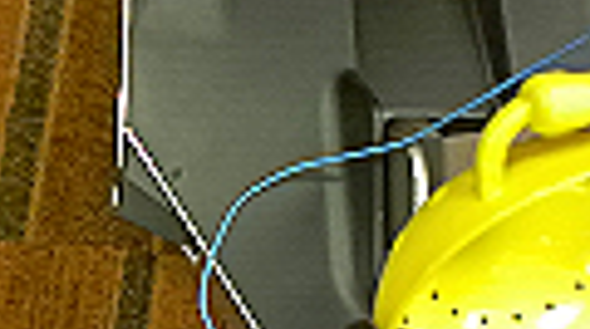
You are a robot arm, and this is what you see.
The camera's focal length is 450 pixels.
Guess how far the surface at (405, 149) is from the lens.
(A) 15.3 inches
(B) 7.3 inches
A
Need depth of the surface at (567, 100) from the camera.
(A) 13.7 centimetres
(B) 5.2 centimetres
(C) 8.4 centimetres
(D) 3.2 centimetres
A
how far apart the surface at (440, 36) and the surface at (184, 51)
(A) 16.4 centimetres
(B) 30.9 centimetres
B
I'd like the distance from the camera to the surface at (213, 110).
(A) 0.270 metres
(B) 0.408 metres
B
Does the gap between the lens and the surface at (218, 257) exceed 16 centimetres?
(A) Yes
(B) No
A
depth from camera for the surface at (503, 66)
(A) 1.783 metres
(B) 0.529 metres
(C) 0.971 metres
B
